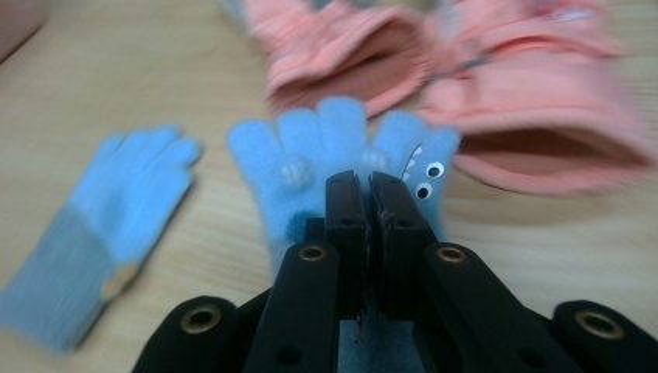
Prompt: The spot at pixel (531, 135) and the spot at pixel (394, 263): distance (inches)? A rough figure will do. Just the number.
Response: 5

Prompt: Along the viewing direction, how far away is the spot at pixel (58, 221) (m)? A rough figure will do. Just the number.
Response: 0.19

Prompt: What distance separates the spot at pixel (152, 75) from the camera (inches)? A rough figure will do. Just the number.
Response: 11

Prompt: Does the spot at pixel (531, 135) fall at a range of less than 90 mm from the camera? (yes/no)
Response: No

